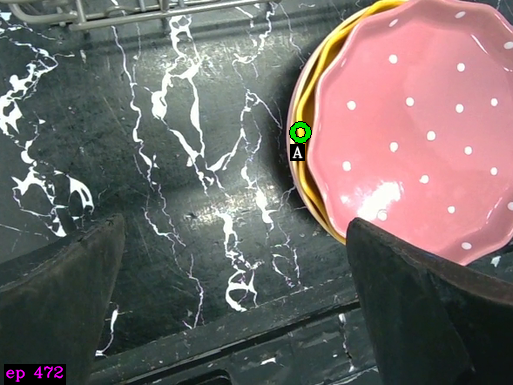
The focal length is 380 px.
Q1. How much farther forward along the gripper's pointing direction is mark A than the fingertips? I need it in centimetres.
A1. 10.6 centimeters

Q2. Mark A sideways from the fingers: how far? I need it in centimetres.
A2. Right by 4.4 centimeters

